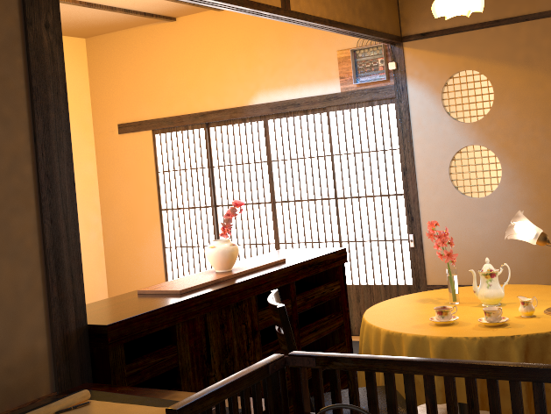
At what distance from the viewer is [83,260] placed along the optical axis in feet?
26.3

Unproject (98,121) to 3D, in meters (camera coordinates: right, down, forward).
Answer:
(-1.87, -0.90, 8.15)

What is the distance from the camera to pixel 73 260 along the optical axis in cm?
314

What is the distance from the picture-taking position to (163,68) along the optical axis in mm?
7646

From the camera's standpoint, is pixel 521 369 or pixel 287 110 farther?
pixel 287 110

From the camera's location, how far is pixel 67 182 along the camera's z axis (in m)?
3.12

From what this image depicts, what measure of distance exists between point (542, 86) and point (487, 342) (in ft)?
9.66

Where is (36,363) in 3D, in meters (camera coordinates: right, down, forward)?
(-0.90, 0.59, 2.98)

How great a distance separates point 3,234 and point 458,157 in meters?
5.57

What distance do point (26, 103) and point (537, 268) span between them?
429cm

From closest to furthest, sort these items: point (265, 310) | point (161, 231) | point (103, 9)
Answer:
point (265, 310) < point (103, 9) < point (161, 231)

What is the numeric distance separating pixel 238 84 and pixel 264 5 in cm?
272

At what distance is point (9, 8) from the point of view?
2921 millimetres

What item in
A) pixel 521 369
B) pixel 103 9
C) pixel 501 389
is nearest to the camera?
pixel 521 369

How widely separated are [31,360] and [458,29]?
4.39 metres

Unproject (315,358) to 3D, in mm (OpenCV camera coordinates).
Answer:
(126, 470, 2476)

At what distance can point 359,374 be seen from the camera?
165 inches

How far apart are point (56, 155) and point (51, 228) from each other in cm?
29

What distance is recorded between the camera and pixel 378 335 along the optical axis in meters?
3.91

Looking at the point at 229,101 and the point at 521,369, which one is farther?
the point at 229,101

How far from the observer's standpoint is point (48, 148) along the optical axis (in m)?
3.05

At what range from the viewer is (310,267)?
4.59 m
